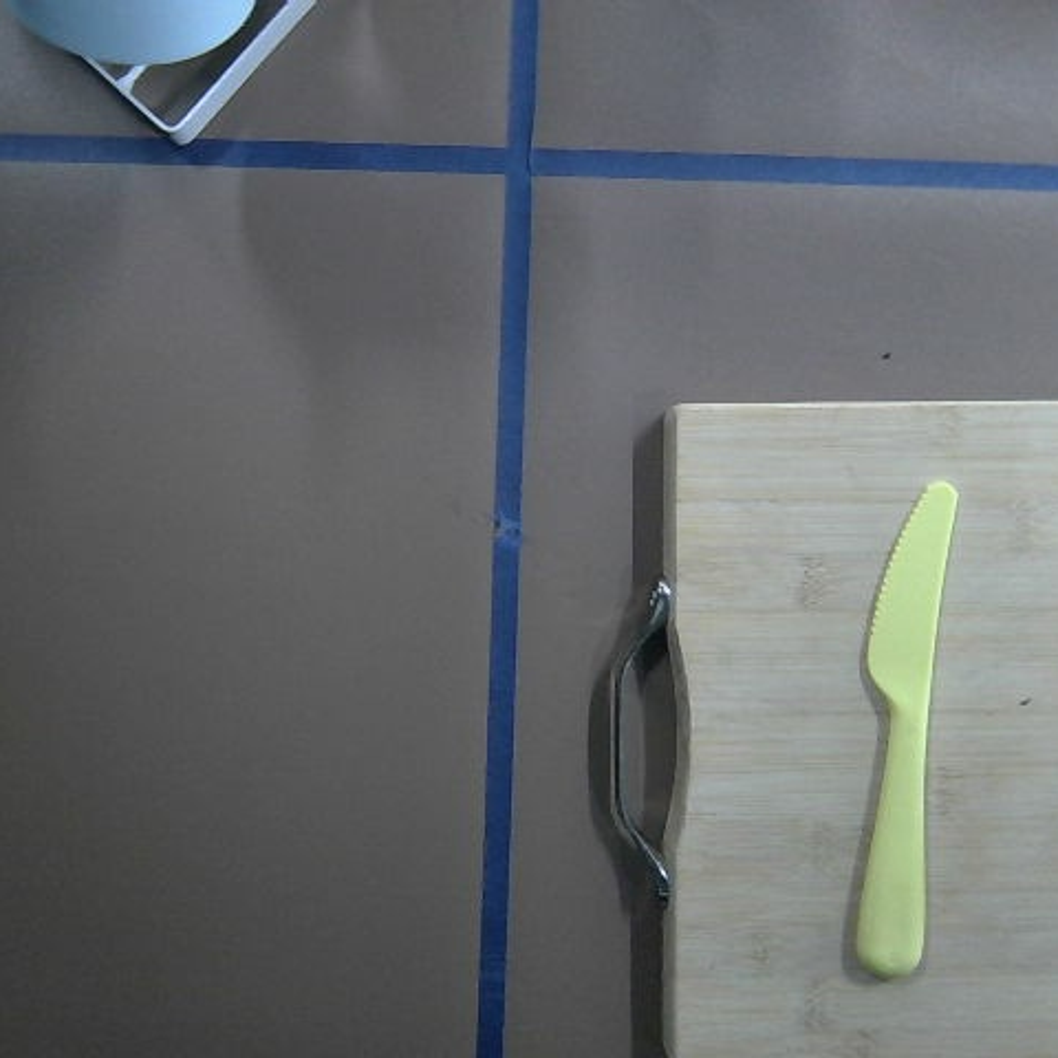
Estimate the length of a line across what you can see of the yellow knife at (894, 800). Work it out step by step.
Physical size ≈ 16.4 cm
Endpoints: (882, 975), (916, 502)
Size in the image = √((916 - 882)² + (975 - 502)²) = 474 px
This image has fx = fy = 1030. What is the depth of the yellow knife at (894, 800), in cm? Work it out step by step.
Distance = focal length × physical size / size in the image = 1030 × 16.4 / 474 = 35.6 cm
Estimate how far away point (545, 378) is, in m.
0.37
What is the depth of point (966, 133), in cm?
37.1
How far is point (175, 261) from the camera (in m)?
0.37
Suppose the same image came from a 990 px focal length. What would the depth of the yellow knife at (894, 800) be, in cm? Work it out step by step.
Distance = focal length × physical size / size in the image = 990 × 16.4 / 474 = 34.3 cm
